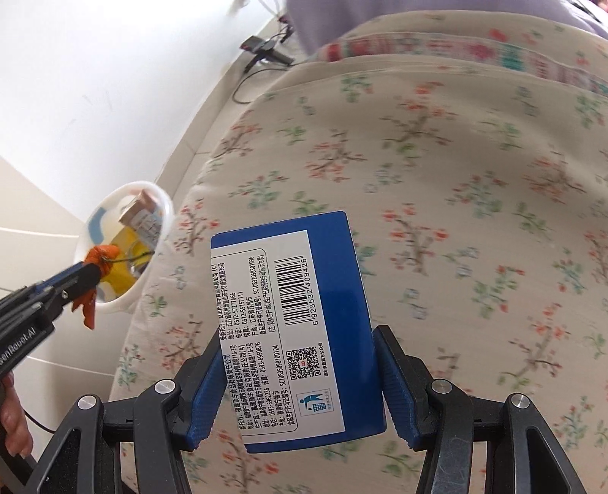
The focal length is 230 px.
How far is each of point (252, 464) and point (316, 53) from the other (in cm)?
35.3

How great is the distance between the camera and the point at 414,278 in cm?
19.4

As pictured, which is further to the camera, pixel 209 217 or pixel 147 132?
pixel 147 132

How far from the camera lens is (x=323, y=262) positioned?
0.10 m

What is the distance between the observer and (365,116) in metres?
0.21

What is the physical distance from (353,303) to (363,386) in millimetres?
31

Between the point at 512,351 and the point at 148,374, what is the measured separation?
30.7 centimetres

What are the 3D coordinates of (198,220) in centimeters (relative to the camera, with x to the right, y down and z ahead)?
(-10.5, -3.6, 25.9)

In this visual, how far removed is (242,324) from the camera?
9.5 cm

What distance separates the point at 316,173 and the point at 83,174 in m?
0.56

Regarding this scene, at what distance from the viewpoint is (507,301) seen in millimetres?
168

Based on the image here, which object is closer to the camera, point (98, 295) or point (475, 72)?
point (475, 72)

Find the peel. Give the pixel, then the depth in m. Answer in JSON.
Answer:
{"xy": [100, 254], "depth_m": 0.173}

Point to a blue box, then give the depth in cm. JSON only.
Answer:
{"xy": [293, 327], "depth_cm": 9.5}

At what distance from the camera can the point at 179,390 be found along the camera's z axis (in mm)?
72

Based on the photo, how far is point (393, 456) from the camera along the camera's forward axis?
0.481 ft

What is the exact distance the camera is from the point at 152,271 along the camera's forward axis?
24.9cm

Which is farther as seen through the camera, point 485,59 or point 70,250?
point 70,250

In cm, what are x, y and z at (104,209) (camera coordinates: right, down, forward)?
(-31.3, -7.3, 34.2)
